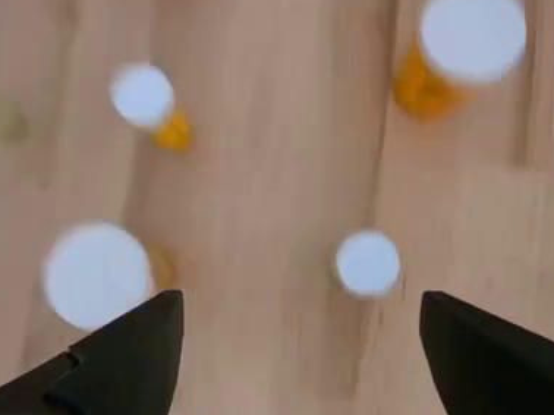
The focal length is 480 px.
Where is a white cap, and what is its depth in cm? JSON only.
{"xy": [95, 270], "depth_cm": 20.2}
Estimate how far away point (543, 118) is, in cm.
26.7
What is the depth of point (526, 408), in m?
0.071
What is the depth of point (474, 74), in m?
0.201
